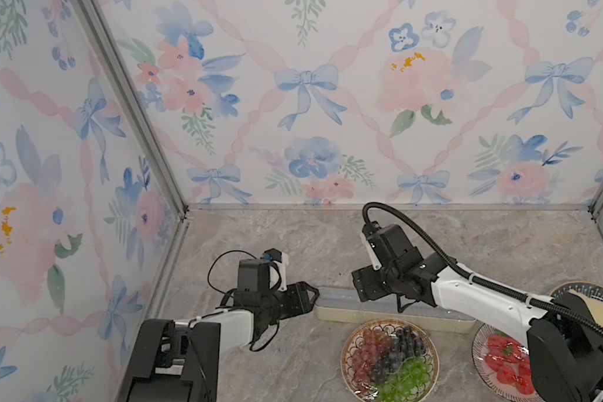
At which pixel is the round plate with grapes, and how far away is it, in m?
(391, 352), 0.896 m
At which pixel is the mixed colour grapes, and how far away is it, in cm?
(379, 353), 92.6 cm
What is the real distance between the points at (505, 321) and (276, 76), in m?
0.731
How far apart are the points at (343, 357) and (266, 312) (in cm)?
21.4
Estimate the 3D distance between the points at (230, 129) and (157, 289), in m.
0.448
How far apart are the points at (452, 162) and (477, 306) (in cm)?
62.3
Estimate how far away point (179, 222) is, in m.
1.262
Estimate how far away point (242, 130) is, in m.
1.082
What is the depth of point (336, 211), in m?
1.232
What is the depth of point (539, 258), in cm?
113.3
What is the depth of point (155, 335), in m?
0.524
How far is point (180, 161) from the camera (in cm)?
115.4
